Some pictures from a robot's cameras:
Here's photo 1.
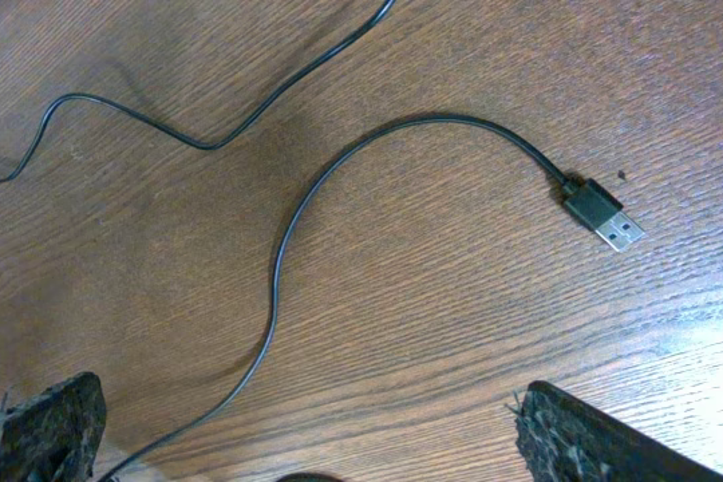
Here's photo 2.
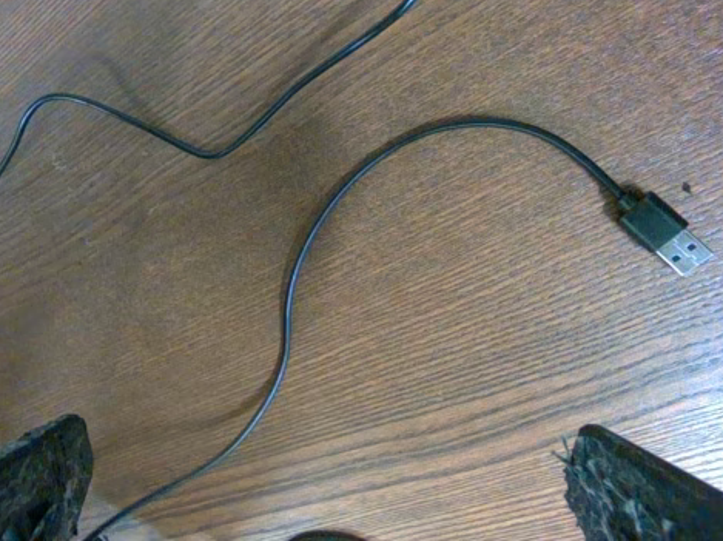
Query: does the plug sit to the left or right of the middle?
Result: right
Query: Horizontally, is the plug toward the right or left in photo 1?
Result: right
